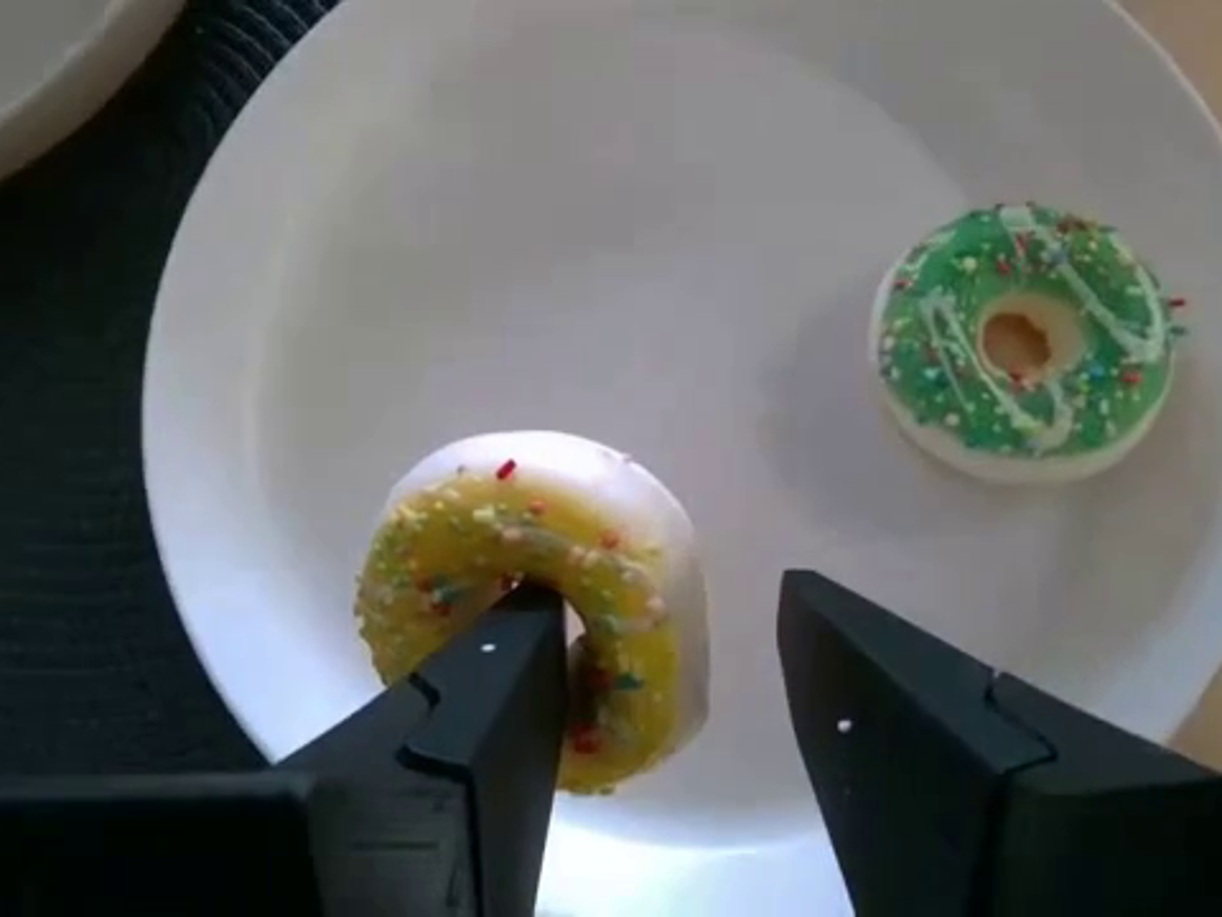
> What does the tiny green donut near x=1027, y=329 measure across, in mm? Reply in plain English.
To fit around the tiny green donut near x=1027, y=329, the fingers should spread 49 mm.
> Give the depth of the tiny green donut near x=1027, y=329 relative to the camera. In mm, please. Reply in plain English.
The tiny green donut near x=1027, y=329 appears at a camera distance of 144 mm.
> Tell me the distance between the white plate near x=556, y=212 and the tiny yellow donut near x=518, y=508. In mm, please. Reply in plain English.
As the crow flies, the white plate near x=556, y=212 to the tiny yellow donut near x=518, y=508 is 99 mm.
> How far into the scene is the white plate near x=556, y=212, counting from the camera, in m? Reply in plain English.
From the viewpoint of this photo, the white plate near x=556, y=212 is 0.174 m away.
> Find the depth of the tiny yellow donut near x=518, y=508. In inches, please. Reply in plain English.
The estimated depth of the tiny yellow donut near x=518, y=508 from the camera is 3.7 in.
